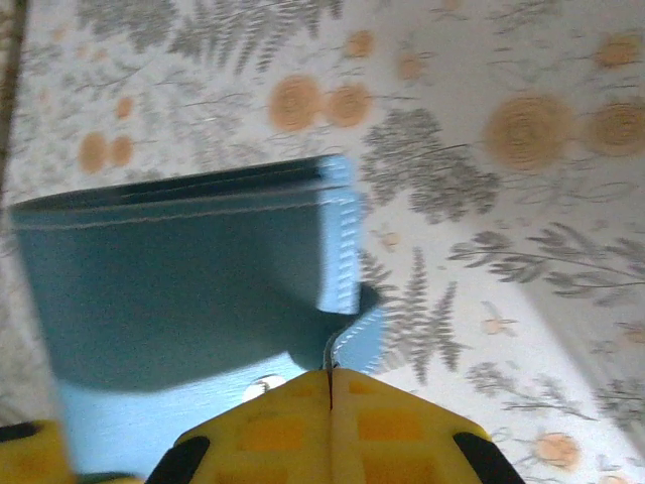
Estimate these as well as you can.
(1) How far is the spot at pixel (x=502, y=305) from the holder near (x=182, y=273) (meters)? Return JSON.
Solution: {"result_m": 0.176}
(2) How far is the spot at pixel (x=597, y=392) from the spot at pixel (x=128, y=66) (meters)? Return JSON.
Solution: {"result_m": 0.414}
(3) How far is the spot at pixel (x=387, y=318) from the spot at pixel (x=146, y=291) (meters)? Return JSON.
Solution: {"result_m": 0.172}
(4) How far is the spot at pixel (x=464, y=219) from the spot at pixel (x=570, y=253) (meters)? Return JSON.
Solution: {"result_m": 0.054}
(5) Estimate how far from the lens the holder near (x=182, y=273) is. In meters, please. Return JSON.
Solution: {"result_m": 0.086}
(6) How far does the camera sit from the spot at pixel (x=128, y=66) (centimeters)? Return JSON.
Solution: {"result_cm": 34.6}
